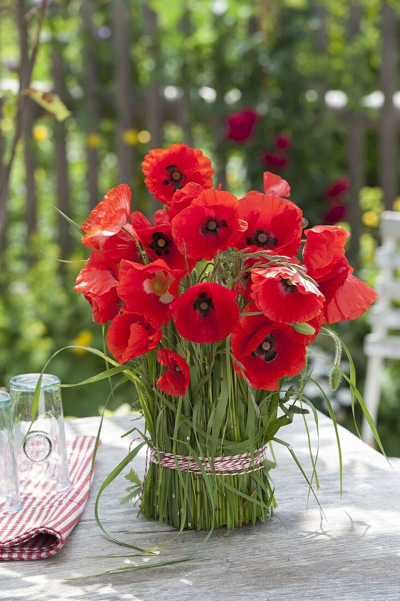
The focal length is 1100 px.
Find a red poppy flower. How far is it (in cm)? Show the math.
Position in the image: (266, 351)
Opposite edges: (234, 329), (298, 372)
Apparent size = √((298 - 234)² + (372 - 329)²) = 77 px
Physical size ≈ 7.1 cm
Distance = focal length × physical size / apparent size = 1100 × 7.1 / 77 = 101.4 cm
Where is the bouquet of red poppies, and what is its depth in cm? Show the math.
Position in the image: (213, 330)
Opposite edges: (198, 150), (219, 526)
Apparent size = √((219 - 198)² + (526 - 150)²) = 377 px
Physical size ≈ 35.6 cm
Distance = focal length × physical size / apparent size = 1100 × 35.6 / 377 = 103.9 cm
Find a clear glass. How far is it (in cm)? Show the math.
Position in the image: (41, 434)
Opposite edges: (32, 373), (48, 492)
Apparent size = √((48 - 32)² + (492 - 373)²) = 120 px
Physical size ≈ 12.6 cm
Distance = focal length × physical size / apparent size = 1100 × 12.6 / 120 = 115.5 cm
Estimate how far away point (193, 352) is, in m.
1.05
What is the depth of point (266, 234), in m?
1.04
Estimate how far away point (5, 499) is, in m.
1.12
